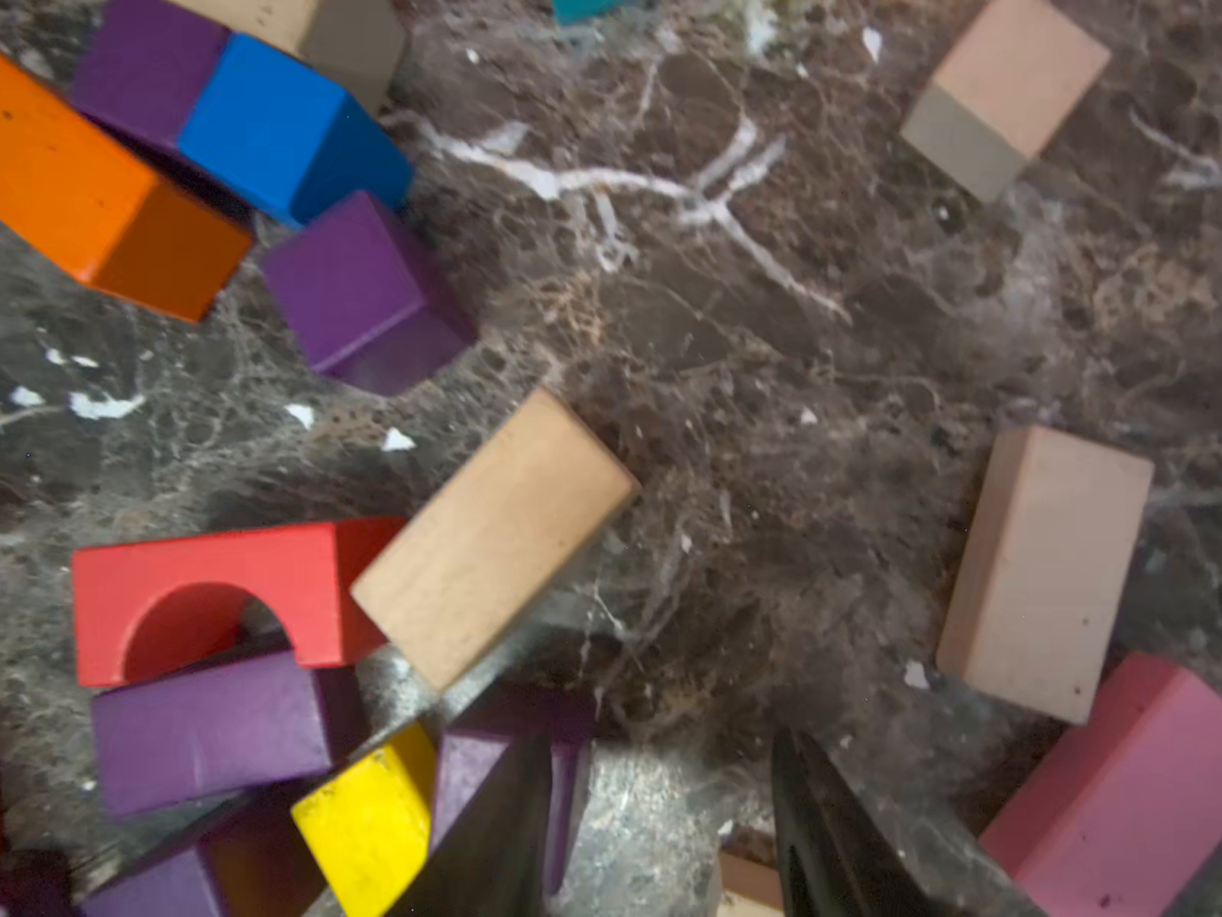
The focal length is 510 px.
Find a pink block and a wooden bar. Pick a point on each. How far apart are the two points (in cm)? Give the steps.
Pink block: at (1132, 785), depth: about 11.6 cm
Wooden bar: at (1048, 571), depth: about 11.9 cm
Offset in the image plane: about 4.7 cm
Depth offset = 11.9 - 11.6 = 0.3 cm
Straight-line distance = sqrt(offset in the image plane^2 + depth offset^2) = sqrt(4.7^2 + 0.3^2) = 4.7 cm
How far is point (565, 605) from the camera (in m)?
0.14
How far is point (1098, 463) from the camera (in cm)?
11.9
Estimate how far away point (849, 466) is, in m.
0.14
